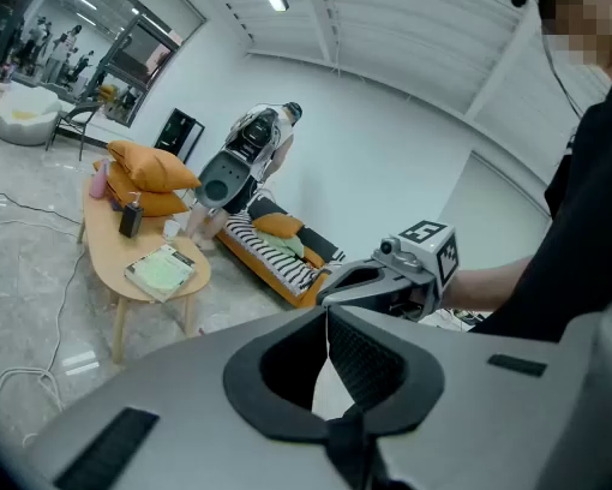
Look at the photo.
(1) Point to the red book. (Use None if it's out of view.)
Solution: None
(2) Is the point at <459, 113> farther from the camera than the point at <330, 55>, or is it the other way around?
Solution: point at <330, 55>
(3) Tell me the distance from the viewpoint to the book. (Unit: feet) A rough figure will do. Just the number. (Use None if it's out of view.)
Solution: 2
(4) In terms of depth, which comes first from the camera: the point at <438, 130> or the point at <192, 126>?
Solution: point at <438, 130>
